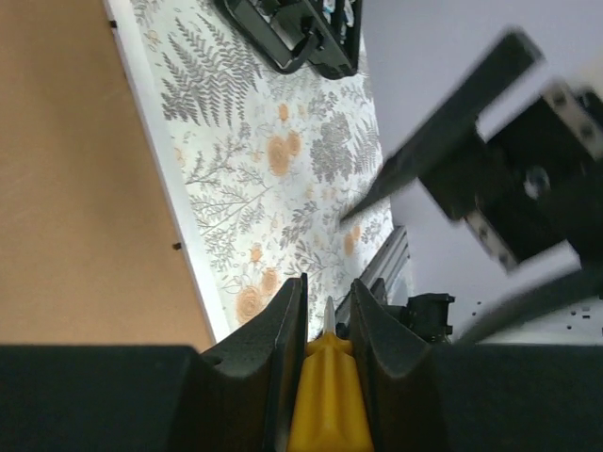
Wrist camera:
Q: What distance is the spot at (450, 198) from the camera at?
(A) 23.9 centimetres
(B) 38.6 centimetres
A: (A) 23.9 centimetres
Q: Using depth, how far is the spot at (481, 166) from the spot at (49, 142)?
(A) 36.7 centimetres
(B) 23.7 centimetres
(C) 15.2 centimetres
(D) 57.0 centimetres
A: (B) 23.7 centimetres
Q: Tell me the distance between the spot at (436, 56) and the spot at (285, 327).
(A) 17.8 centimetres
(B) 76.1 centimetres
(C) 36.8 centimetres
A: (B) 76.1 centimetres
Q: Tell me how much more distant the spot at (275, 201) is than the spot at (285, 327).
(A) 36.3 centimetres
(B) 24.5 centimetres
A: (A) 36.3 centimetres
